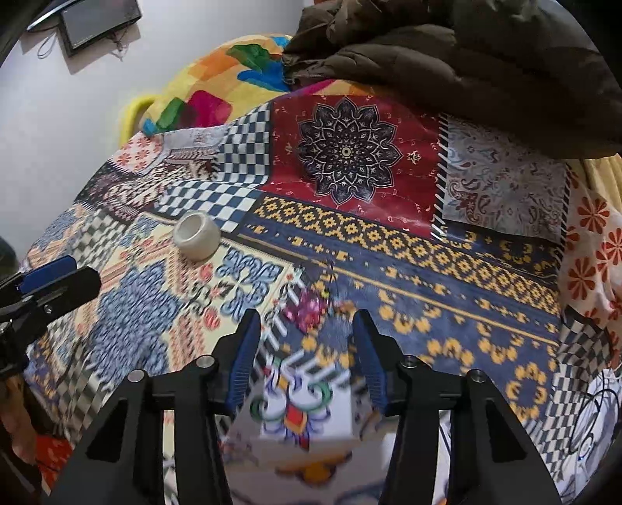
Judging by eye, the small crumpled pink wrapper near column 307, row 309 is 14.8 cm from the camera.
Taking depth into account, the surface at column 397, row 406 and the small crumpled pink wrapper near column 307, row 309 are 9.1 cm apart.
Looking through the camera, the surface at column 184, row 293 is about 17.0 cm away.
